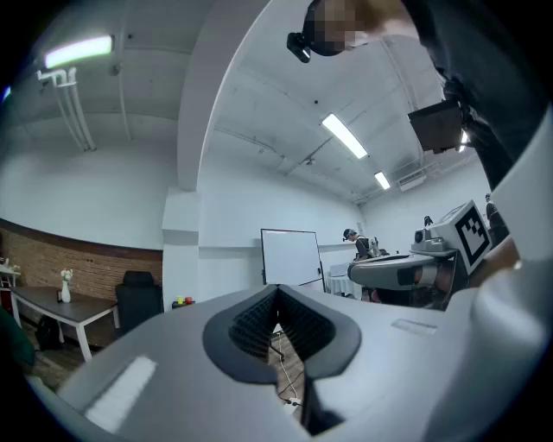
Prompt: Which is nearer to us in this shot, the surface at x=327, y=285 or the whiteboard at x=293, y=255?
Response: whiteboard at x=293, y=255

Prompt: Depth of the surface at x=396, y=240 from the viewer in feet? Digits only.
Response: 12.1

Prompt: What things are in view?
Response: Whiteboard, table, vase, black chair, ceiling lights, people, gripper

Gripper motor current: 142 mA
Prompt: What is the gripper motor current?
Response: The gripper motor current is 142 mA.

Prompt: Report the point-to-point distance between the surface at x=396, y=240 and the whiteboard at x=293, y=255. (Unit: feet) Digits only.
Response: 14.3

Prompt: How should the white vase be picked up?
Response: Gently, around its body, keeping it upright

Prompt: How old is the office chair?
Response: I can't tell the chair's age from a photo.

